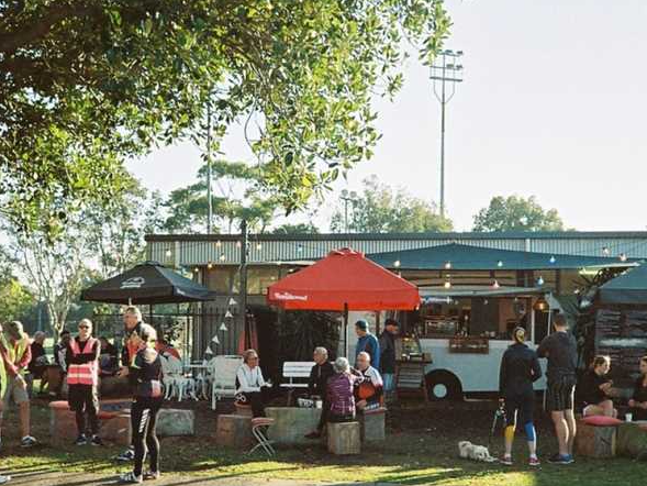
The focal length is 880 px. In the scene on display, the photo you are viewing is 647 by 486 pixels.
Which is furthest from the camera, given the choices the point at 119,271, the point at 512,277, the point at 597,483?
the point at 119,271

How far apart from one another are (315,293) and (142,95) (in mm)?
4000

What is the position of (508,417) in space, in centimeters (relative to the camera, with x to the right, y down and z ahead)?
(247, 233, 1179)

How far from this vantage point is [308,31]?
11785 mm

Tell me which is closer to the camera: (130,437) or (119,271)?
(130,437)

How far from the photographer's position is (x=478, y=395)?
18.7 metres

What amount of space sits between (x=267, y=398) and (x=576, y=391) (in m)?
5.84

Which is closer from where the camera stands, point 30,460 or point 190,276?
point 30,460

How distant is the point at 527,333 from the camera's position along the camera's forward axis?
18705 mm

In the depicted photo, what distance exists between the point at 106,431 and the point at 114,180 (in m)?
8.73

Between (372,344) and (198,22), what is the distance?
21.5 ft

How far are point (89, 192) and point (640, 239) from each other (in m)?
15.2

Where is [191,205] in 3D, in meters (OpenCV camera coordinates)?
(-8.97, -2.57, 59.86)

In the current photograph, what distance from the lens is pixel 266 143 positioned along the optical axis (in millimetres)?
12313

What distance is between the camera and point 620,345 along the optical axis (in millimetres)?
17072

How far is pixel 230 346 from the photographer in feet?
80.7

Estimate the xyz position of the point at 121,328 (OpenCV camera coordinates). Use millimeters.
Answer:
(-6850, 2883, 29588)

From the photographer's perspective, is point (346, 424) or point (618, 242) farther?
point (618, 242)

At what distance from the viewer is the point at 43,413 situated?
16383 mm

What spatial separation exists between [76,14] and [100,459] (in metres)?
5.92

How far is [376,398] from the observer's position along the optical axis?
14.1 m

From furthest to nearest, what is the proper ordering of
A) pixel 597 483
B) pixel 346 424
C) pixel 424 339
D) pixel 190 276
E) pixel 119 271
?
1. pixel 119 271
2. pixel 190 276
3. pixel 424 339
4. pixel 346 424
5. pixel 597 483

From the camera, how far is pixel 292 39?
11561mm
